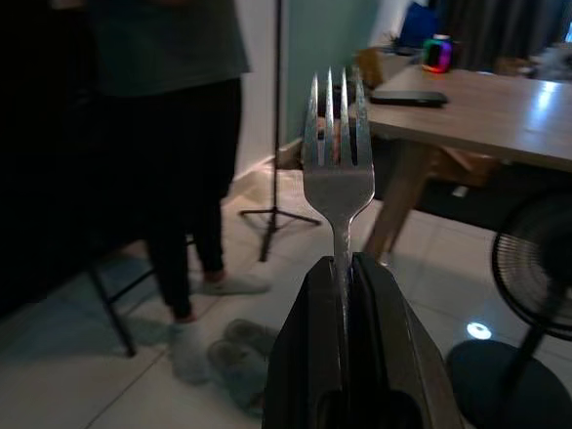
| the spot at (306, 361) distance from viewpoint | 0.066 m. |
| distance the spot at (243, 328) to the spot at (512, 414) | 0.662 m. |
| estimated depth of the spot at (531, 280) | 0.752 m. |
